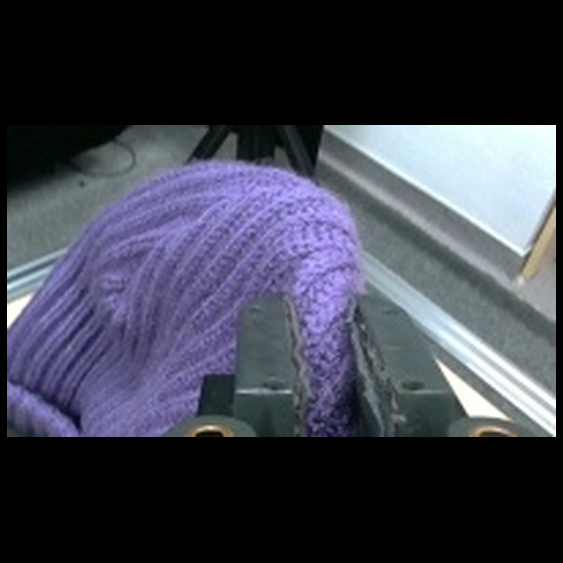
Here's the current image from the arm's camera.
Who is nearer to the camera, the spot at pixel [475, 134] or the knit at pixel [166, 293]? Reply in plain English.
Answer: The knit at pixel [166, 293] is closest.
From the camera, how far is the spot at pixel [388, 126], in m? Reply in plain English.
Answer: Roughly 1.65 metres.
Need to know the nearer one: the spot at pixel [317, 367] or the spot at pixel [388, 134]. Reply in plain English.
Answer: It's the spot at pixel [317, 367].
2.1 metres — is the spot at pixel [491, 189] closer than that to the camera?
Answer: Yes
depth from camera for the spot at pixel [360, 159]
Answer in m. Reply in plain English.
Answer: About 1.77 metres.
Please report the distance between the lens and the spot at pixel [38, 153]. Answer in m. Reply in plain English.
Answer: I'd say 1.61 metres.
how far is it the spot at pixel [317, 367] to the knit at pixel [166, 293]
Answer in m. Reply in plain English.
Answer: About 0.07 metres apart.
